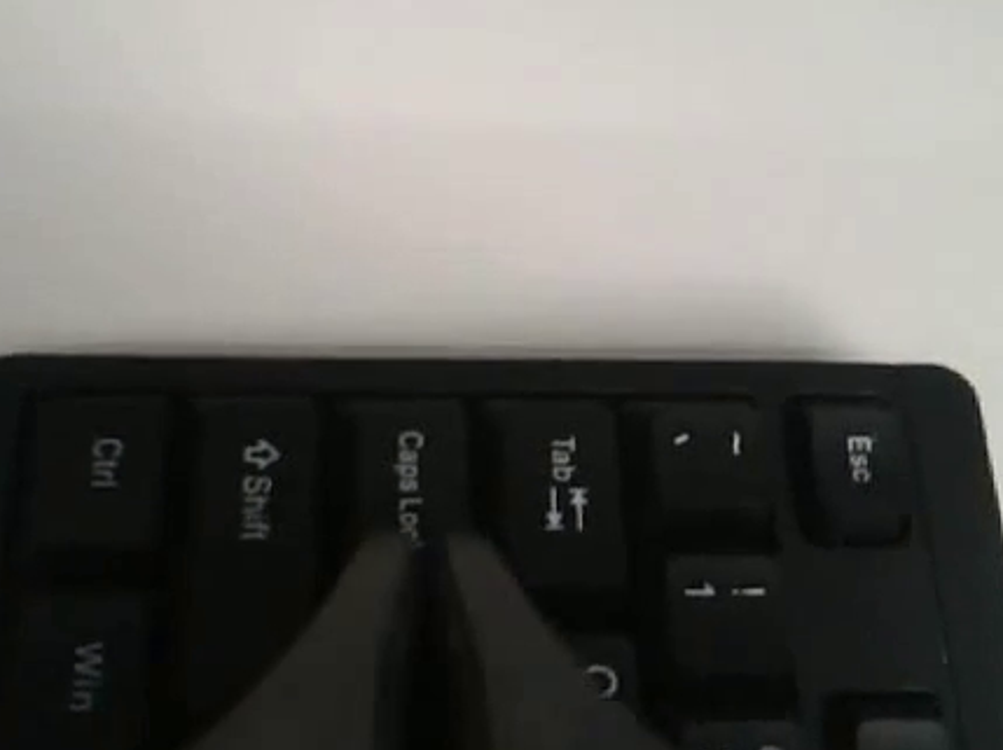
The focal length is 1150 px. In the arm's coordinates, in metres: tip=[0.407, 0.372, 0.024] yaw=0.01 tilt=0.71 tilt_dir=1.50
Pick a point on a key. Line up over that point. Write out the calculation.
Key: pixel (559, 508)
Where the gripper would land: (398, 697)
Gap right in the picture ≈ 0.018 m
Gap up in the picture ≈ 0.021 m
Picture right, in the arm's axes = (cos(yaw), sin(yaw)) = (cos(0.01), sin(0.01)) = (1.000, 0.010)
Picture up, in the arm's axes = (-sin(yaw), cos(yaw)) = (-0.010, 1.000)
Move = gap right * picture right + gap up * picture up = 0.018 * (1.000, 0.010) + 0.021 * (-0.010, 1.000) = (0.018, 0.021) m
Target = tip + move = (0.407, 0.372) + (0.018, 0.021) = (0.425, 0.393) m
Distance to move = sqrt(0.018^2 + 0.021^2) = 0.028 m
Lined up to begin with (within 0.02 m)? 0.028 >= 0.02, so no
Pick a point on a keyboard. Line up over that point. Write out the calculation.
Keyboard: pixel (756, 543)
Where the gripper would land: (398, 697)
Gap right in the picture ≈ 0.042 m
Gap up in the picture ≈ 0.018 m
Picture right, in the arm's axes = (cos(yaw), sin(yaw)) = (cos(0.01), sin(0.01)) = (1.000, 0.010)
Picture up, in the arm's axes = (-sin(yaw), cos(yaw)) = (-0.010, 1.000)
Move = gap right * picture right + gap up * picture up = 0.042 * (1.000, 0.010) + 0.018 * (-0.010, 1.000) = (0.042, 0.018) m
Target = tip + move = (0.407, 0.372) + (0.042, 0.018) = (0.449, 0.390) m
Distance to move = sqrt(0.042^2 + 0.018^2) = 0.046 m
Lined up to begin with (within 0.02 m)? 0.046 >= 0.02, so no
